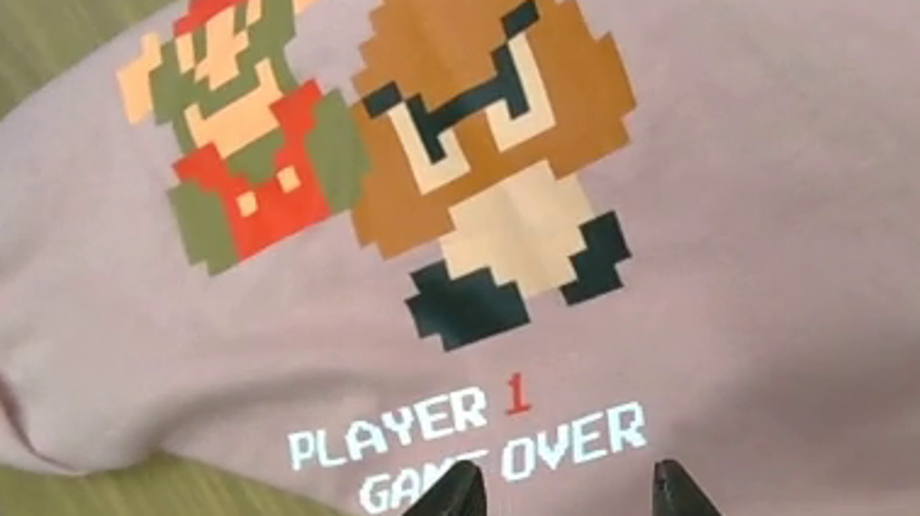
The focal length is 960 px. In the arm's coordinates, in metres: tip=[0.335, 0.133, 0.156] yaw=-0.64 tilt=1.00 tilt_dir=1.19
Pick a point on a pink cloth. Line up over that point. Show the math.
Pink cloth: pixel (892, 205)
Going straight down, the gripper lands at: (756, 457)
Gap right in the picture ≈ 0.041 m
Gap up in the picture ≈ 0.063 m
Picture right, in the arm's axes = (cos(yaw), sin(yaw)) = (cos(-0.64), sin(-0.64)) = (0.802, -0.597)
Picture up, in the arm's axes = (-sin(yaw), cos(yaw)) = (0.597, 0.802)
Move = gap right * picture right + gap up * picture up = 0.041 * (0.802, -0.597) + 0.063 * (0.597, 0.802) = (0.070, 0.026) m
Target = tip + move = (0.335, 0.133) + (0.070, 0.026) = (0.405, 0.159) m
Distance to move = sqrt(0.070^2 + 0.026^2) = 0.075 m
Lined up before moving (within 0.02 m)? 0.075 >= 0.02, so no
